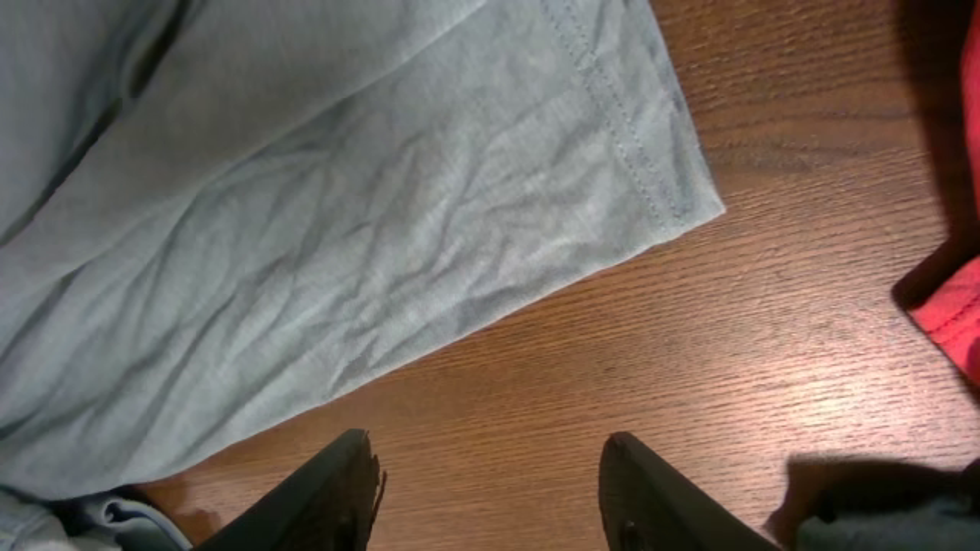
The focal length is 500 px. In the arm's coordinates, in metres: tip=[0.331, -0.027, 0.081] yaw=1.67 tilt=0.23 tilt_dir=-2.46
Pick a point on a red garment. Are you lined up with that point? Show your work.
Red garment: pixel (947, 316)
Going straight down, the gripper lands at: (518, 311)
Error right in the picture ≈ 0.136 m
Error up in the picture ≈ 0.007 m
Picture right, in the arm's axes = (cos(yaw), sin(yaw)) = (cos(1.67), sin(1.67)) = (-0.099, 0.995)
Picture up, in the arm's axes = (-sin(yaw), cos(yaw)) = (-0.995, -0.099)
Move = error right * picture right + error up * picture up = 0.136 * (-0.099, 0.995) + 0.007 * (-0.995, -0.099) = (-0.020, 0.135) m
Goal = tip + move = (0.331, -0.027) + (-0.020, 0.135) = (0.311, 0.108) m
Distance to move = sqrt((-0.020)^2 + 0.135^2) = 0.136 m
Lined up (within 0.02 m)? 0.136 >= 0.02, so no
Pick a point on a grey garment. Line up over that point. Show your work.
Grey garment: pixel (383, 163)
Going straight down, the gripper lands at: (518, 311)
Error right in the picture ≈ -0.048 m
Error up in the picture ≈ 0.053 m
Picture right, in the arm's axes = (cos(yaw), sin(yaw)) = (cos(1.67), sin(1.67)) = (-0.099, 0.995)
Picture up, in the arm's axes = (-sin(yaw), cos(yaw)) = (-0.995, -0.099)
Move = error right * picture right + error up * picture up = -0.048 * (-0.099, 0.995) + 0.053 * (-0.995, -0.099) = (-0.048, -0.053) m
Goal = tip + move = (0.331, -0.027) + (-0.048, -0.053) = (0.283, -0.080) m
Distance to move = sqrt((-0.048)^2 + (-0.053)^2) = 0.072 m
Already lined up (within 0.02 m)? 0.072 >= 0.02, so no
